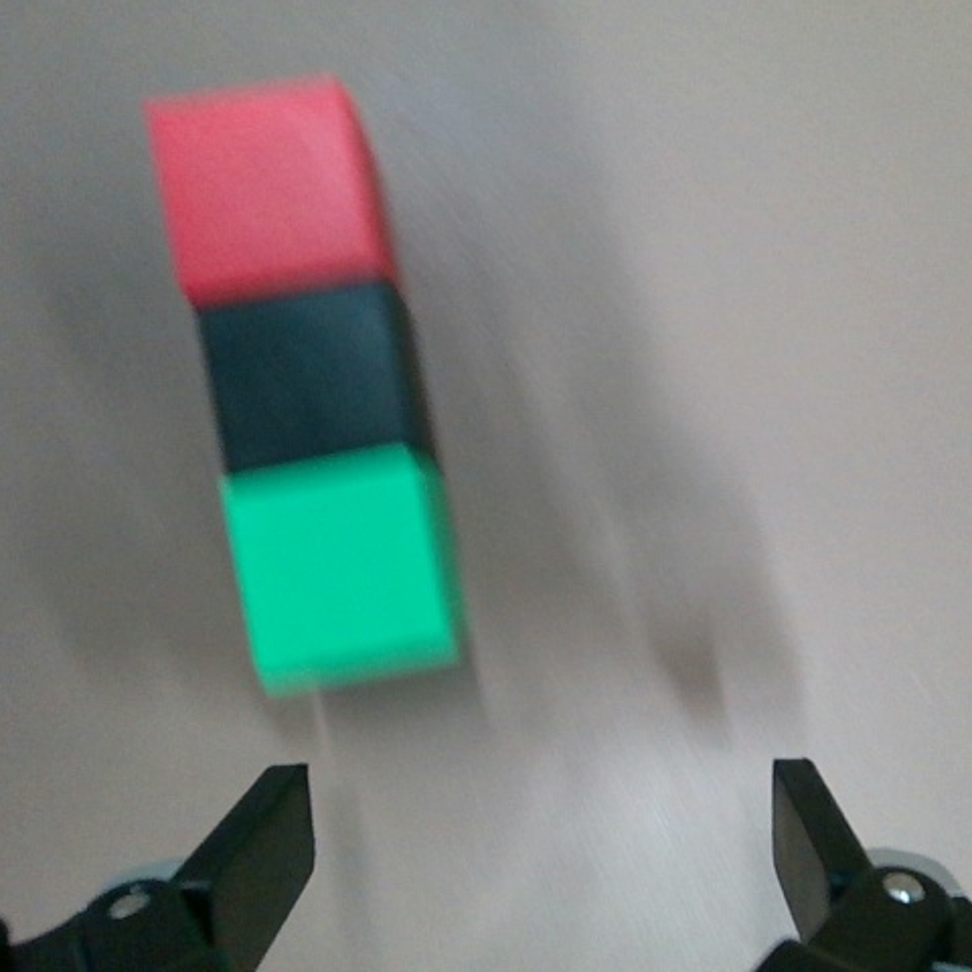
**Question:** Left or right: where is the green cube seen at x=339, y=537 relative to the jaws?
**Answer:** left

**Question:** In the wrist-mounted camera's frame, is an up or a down shift needed to point at the green cube seen at x=339, y=537?
**Answer:** up

